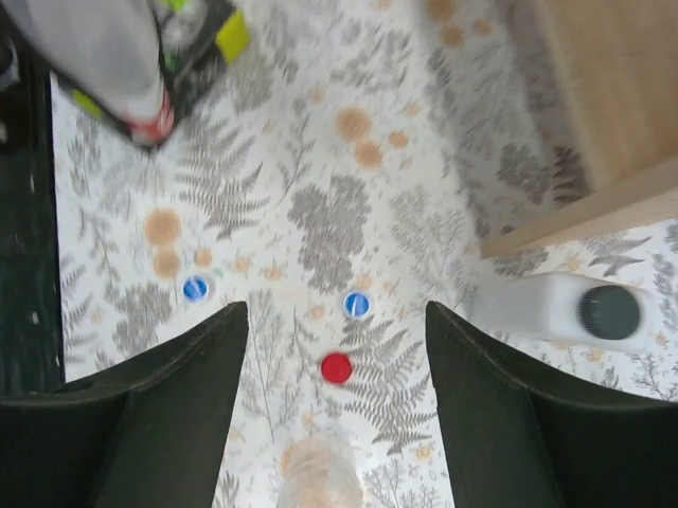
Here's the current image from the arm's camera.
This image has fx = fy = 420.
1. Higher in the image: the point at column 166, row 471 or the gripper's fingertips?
The gripper's fingertips
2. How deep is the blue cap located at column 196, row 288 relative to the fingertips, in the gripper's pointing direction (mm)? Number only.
169
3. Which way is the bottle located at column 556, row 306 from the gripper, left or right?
right
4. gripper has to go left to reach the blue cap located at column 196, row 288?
Yes
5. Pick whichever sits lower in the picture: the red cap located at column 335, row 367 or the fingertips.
The red cap located at column 335, row 367
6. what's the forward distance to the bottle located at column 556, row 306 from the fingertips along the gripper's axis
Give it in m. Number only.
0.075
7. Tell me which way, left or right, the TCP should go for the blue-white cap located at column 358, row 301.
right
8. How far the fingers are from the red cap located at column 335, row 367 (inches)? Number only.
11.5
